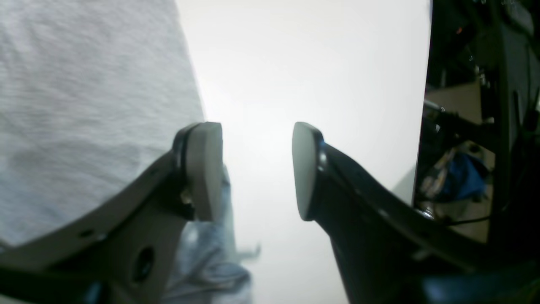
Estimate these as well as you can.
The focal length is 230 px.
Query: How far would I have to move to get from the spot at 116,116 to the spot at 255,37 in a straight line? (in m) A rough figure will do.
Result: 0.15 m
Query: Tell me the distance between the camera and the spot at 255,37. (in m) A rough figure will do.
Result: 0.24 m
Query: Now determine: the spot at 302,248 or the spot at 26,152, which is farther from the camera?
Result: the spot at 302,248
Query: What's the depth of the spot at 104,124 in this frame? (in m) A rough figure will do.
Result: 0.18 m
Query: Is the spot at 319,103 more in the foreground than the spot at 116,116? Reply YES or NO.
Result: NO
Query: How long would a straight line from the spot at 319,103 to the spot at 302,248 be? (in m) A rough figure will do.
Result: 0.18 m
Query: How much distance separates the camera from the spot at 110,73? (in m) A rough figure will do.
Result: 0.18 m
